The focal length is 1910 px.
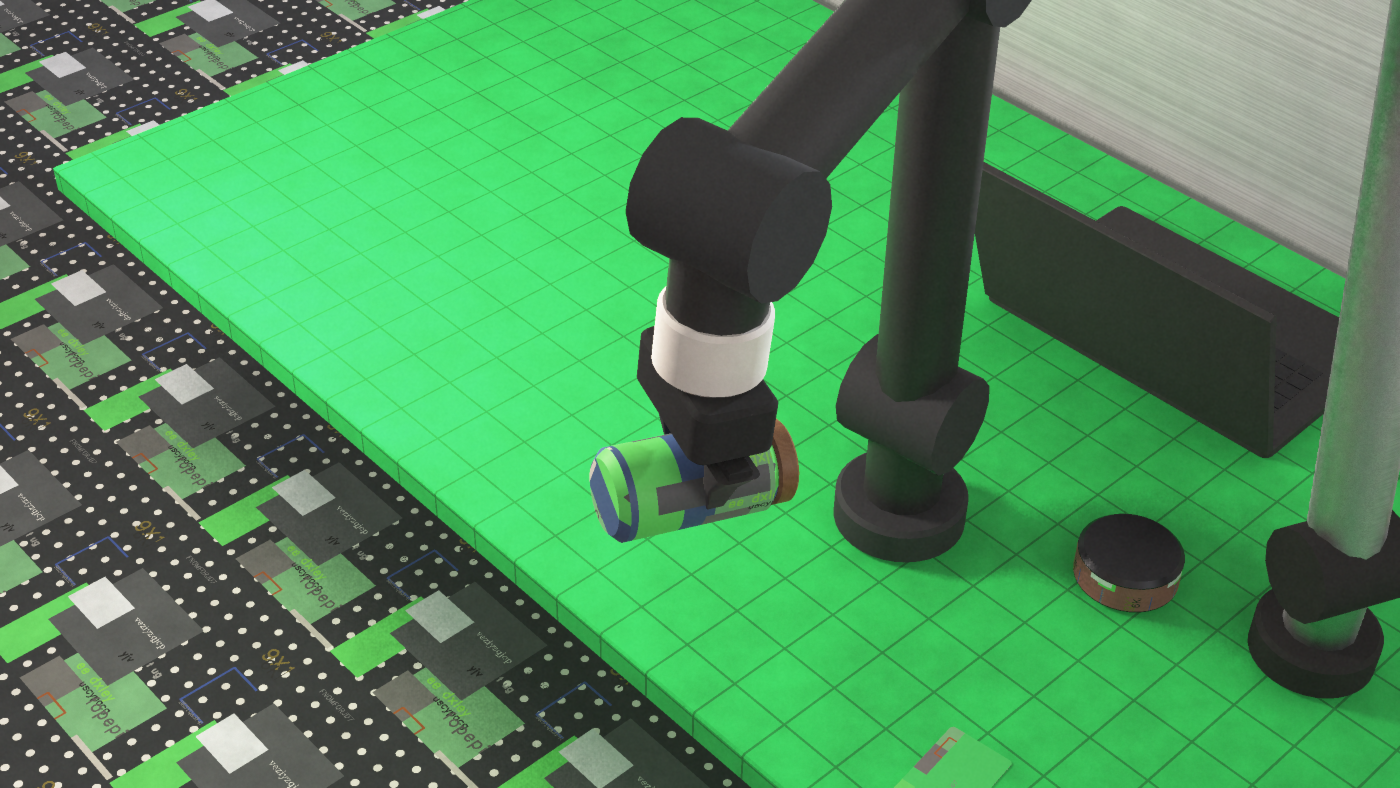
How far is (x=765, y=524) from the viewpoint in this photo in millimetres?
1591

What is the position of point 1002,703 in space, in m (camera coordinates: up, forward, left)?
(-0.235, 1.448, -0.230)

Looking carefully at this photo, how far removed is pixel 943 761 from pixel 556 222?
75.0 cm

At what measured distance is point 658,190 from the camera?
111.0 centimetres

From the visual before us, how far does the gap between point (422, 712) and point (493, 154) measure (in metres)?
0.677

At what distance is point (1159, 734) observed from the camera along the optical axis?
1.428 metres

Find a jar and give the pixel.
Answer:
(674, 486)

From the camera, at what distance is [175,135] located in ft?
6.638

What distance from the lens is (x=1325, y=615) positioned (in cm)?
139.8

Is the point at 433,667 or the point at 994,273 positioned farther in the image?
the point at 433,667

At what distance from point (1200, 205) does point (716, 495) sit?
929 mm

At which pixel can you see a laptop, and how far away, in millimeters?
(1158, 312), 1616 millimeters

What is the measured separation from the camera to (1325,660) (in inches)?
56.70

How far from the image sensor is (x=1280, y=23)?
1851 millimetres

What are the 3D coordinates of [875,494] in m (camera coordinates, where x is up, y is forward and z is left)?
(-0.082, 1.553, -0.143)

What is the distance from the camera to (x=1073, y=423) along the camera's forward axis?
1.696 metres

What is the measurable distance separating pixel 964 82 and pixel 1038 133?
80.0cm

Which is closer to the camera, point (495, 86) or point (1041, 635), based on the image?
point (1041, 635)
